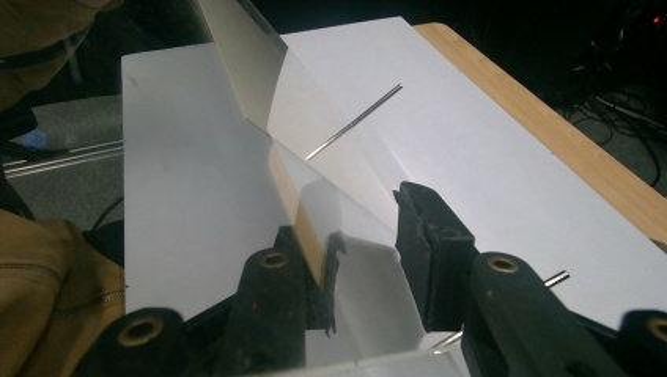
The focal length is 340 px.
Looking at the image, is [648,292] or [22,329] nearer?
[22,329]

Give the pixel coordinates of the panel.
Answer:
(260, 87)

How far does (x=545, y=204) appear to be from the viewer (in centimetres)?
37.8

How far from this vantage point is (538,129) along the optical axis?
487 millimetres

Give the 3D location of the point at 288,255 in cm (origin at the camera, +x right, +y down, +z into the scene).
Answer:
(-0.9, 1.4, 7.3)

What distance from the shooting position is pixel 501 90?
544 mm

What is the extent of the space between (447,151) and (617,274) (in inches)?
8.21

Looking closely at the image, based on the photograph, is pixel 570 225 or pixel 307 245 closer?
pixel 307 245

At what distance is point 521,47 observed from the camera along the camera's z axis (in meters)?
1.504

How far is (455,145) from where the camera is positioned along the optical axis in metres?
0.433

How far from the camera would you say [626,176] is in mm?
436

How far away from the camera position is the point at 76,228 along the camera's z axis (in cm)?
39.0

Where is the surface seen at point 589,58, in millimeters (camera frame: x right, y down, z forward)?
(1129, -575, 1486)

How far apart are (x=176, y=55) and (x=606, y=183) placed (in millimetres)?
634

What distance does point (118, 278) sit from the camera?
35.0 cm

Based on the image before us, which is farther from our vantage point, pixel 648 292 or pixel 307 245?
pixel 648 292

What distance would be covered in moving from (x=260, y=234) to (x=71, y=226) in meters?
0.226

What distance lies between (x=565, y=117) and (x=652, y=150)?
355 millimetres
